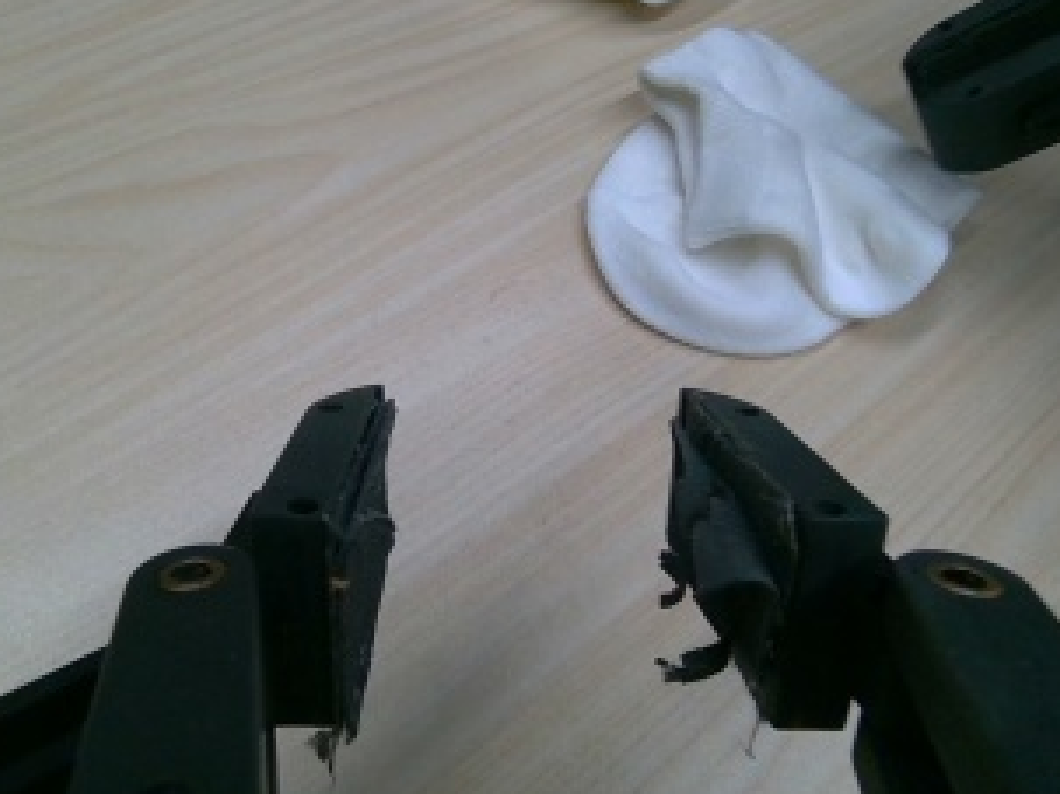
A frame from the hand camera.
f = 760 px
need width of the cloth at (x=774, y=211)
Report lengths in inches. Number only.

3.2

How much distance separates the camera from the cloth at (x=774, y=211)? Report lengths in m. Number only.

0.179

